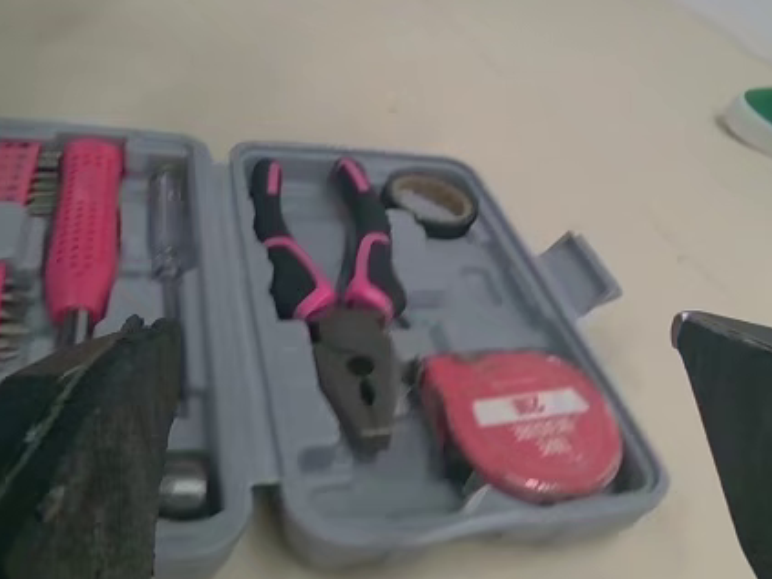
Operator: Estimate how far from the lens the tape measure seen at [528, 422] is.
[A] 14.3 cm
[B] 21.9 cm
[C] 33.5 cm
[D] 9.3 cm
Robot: [B] 21.9 cm
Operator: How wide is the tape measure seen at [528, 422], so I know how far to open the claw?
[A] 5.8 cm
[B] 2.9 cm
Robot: [A] 5.8 cm
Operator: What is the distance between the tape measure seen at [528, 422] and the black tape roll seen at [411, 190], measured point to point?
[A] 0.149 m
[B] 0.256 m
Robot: [A] 0.149 m
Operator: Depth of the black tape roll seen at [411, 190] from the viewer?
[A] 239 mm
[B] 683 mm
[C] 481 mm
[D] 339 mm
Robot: [D] 339 mm
